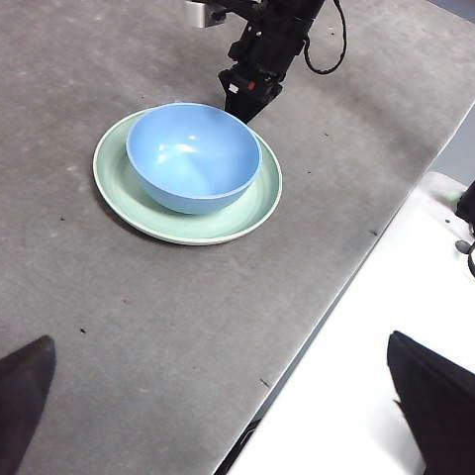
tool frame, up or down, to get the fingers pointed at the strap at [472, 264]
down
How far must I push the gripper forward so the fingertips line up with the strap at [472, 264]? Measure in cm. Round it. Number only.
34
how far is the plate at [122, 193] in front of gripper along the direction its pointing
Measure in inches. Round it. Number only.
14
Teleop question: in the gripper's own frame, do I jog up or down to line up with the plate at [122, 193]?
down
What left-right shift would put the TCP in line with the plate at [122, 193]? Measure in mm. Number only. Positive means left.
105
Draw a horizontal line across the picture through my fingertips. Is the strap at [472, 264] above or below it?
above
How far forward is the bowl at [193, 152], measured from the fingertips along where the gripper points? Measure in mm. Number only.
402
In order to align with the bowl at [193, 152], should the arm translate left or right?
left
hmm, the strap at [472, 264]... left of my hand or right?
right
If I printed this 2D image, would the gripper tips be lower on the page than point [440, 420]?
no
